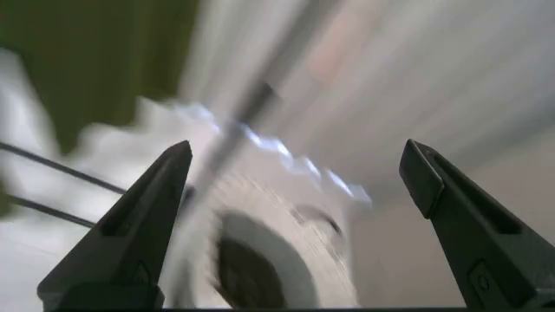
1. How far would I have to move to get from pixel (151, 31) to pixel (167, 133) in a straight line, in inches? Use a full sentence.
The distance from pixel (151, 31) to pixel (167, 133) is 29.1 inches.
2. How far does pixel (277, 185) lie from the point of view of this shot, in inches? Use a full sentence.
The scene depth at pixel (277, 185) is 55.6 inches.
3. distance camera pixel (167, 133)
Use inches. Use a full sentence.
Along the camera's viewing axis, pixel (167, 133) is 47.7 inches out.
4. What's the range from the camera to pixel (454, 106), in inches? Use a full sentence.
Pixel (454, 106) sits 46.0 inches from the camera.
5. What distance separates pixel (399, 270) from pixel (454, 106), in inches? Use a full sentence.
Measured in 3D, the distance from pixel (399, 270) to pixel (454, 106) is 28.6 inches.
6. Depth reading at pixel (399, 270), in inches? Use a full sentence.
As far as I can tell, pixel (399, 270) is 45.6 inches from the camera.
